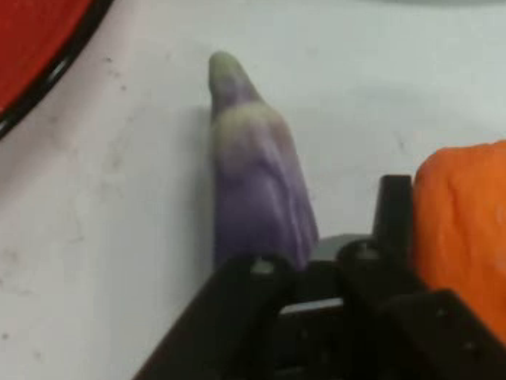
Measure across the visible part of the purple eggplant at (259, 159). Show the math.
Physical span ≈ 2.2 cm
Edge pixels: (211, 161), (299, 159)
Span in the image = √((299 - 211)² + (161 - 159)²) = 88 px
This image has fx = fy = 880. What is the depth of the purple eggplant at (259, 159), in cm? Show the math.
Depth = focal length · physical span / span in the image = 880 · 2.2 / 88 = 22.0 cm
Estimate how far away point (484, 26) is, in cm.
26.7
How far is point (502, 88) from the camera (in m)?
0.259
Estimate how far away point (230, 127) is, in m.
0.221
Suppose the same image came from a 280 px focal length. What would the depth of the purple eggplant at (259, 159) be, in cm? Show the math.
Depth = focal length · physical span / span in the image = 280 · 2.2 / 88 = 7.0 cm
